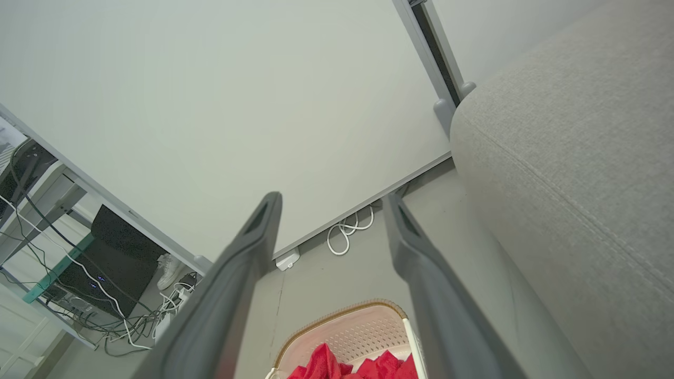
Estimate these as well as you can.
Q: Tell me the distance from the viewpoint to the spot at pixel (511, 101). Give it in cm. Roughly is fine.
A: 33 centimetres
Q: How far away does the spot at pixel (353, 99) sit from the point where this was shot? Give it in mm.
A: 675 millimetres
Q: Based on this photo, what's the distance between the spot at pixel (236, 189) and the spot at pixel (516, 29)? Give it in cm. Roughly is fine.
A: 87 centimetres
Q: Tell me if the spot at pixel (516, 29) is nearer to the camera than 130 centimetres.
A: yes
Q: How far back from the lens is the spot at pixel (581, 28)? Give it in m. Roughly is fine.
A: 0.34 metres
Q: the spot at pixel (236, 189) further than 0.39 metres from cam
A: yes
